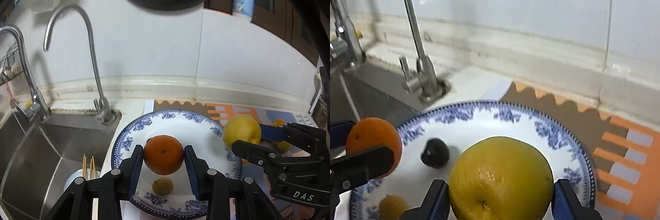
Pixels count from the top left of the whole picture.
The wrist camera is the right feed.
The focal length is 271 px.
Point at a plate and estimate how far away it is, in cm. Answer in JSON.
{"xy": [566, 144], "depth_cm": 25.1}
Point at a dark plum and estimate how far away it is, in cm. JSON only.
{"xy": [434, 152], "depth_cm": 24.3}
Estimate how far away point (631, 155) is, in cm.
24.2
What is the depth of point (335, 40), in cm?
47.6
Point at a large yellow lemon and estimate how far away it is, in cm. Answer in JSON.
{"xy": [500, 187], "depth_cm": 10.0}
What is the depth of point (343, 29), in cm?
47.5
